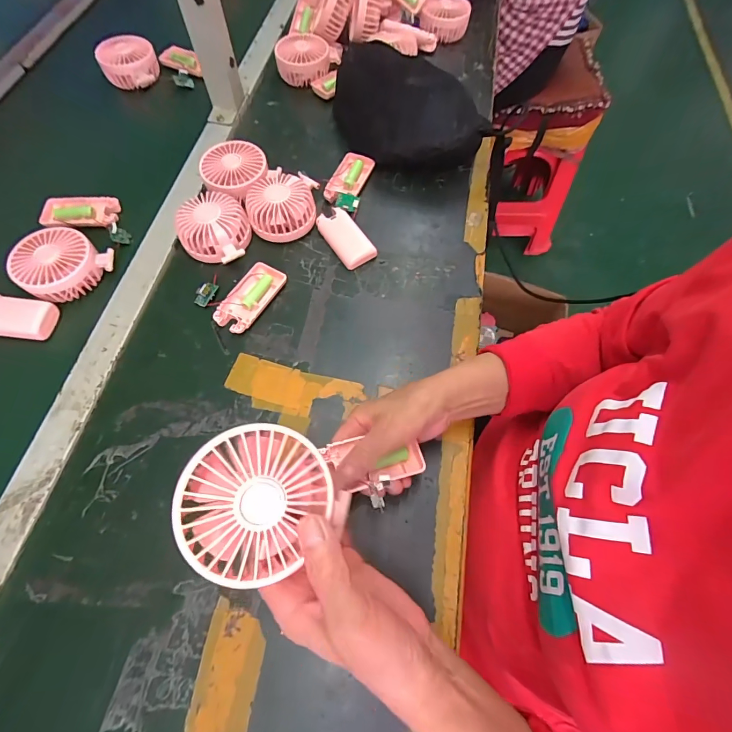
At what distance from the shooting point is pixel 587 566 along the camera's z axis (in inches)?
8.84

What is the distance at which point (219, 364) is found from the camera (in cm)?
43.0

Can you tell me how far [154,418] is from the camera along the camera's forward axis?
1.317 feet

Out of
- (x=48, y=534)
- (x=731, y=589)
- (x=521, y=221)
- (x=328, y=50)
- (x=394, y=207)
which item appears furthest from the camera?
(x=521, y=221)

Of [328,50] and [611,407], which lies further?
[328,50]

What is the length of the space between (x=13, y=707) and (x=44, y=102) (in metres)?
0.830

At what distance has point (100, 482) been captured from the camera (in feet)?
1.217

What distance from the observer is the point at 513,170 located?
146.7 cm

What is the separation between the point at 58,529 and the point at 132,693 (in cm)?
15.6

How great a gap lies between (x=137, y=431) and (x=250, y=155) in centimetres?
37.7

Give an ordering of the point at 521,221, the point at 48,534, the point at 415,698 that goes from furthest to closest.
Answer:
the point at 521,221 → the point at 48,534 → the point at 415,698

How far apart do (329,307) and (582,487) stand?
0.324 meters

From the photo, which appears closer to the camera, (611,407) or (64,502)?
(611,407)

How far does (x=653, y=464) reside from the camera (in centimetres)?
21.5

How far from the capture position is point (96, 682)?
1.005 ft

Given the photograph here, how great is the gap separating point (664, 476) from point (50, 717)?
1.546 ft

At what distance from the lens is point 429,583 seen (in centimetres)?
33.8

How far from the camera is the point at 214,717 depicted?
29.7 centimetres

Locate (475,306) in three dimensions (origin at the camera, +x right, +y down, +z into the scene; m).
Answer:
(0.133, -0.072, 0.462)

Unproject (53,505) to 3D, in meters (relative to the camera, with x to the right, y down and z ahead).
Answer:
(-0.298, 0.133, 0.363)

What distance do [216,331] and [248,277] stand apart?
7.6cm

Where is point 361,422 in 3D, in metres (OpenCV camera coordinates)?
(-0.004, 0.050, 0.338)

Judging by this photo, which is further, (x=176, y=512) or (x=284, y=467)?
(x=284, y=467)
